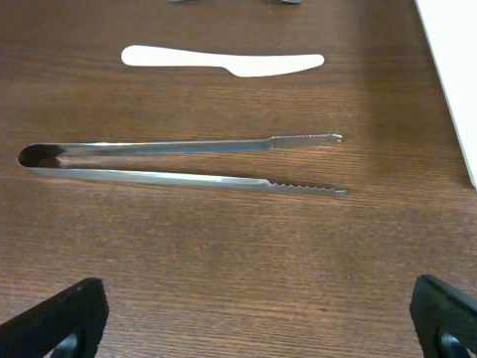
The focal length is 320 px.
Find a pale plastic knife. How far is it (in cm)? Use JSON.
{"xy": [245, 66], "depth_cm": 26.7}
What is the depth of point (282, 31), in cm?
28.1
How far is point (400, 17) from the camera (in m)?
0.275
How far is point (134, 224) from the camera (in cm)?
21.4
